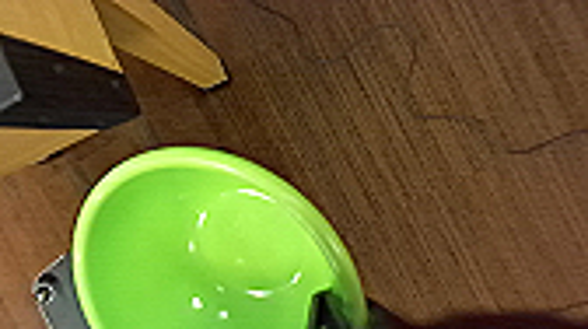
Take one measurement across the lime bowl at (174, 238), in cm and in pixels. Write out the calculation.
True span ≈ 13.3 cm
Opposite edges: (75, 238), (341, 238)
Span in pixels = 341 - 75 = 266 px
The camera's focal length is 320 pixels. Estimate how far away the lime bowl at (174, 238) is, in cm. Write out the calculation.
Depth = focal length · true span / span in pixels = 320 · 13.3 / 266 = 16.0 cm
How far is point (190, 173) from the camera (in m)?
0.165
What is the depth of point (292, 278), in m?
0.169
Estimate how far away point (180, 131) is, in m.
1.018
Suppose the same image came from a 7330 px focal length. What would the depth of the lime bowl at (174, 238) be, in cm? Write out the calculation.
Depth = focal length · true span / span in pixels = 7330 · 13.3 / 266 = 366.5 cm
